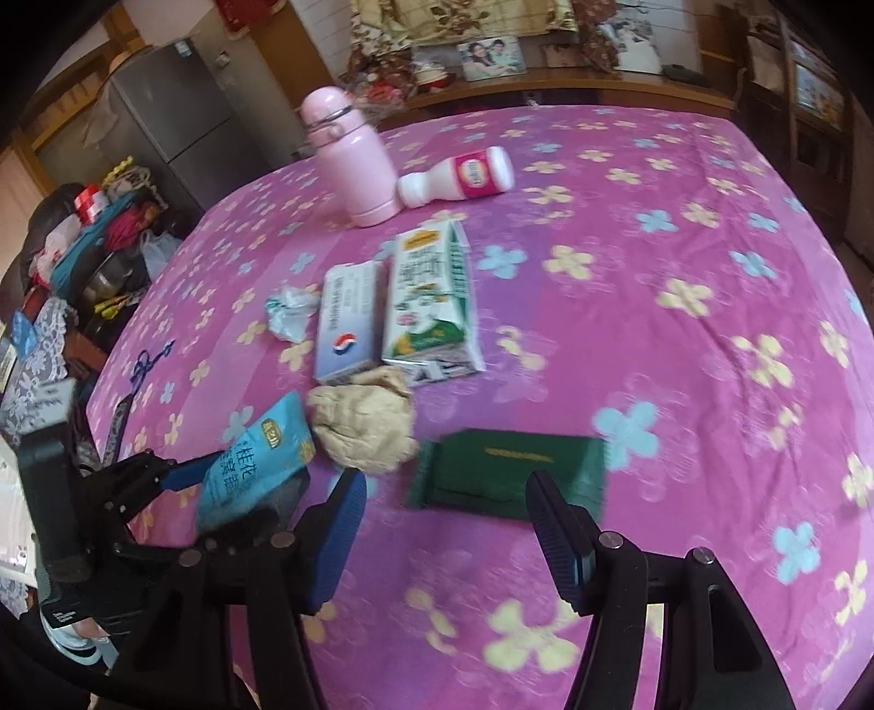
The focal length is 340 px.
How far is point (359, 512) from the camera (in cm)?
10.9
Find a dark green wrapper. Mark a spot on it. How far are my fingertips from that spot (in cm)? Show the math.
Where the fingertips would meet: pixel (445, 477), depth ~ 12.9 cm
Dark green wrapper: pixel (508, 470), depth ~ 14.7 cm
Forward = object depth - fingertip depth = 14.7 - 12.9 = 1.8 cm
Right of the fingertips ~ 2.9 cm
Down from the fingertips ~ 0.2 cm
Total distance = sqrt(forward**2 + right**2 + down**2) = sqrt(1.8**2 + 2.9**2 + 0.2**2) = 3.4 cm
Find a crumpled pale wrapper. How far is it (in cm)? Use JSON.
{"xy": [290, 312], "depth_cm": 24.9}
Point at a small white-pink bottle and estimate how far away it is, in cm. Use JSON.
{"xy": [459, 175], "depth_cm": 26.8}
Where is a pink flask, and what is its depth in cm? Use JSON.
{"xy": [350, 159], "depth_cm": 26.1}
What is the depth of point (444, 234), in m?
0.21
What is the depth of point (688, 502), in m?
0.12
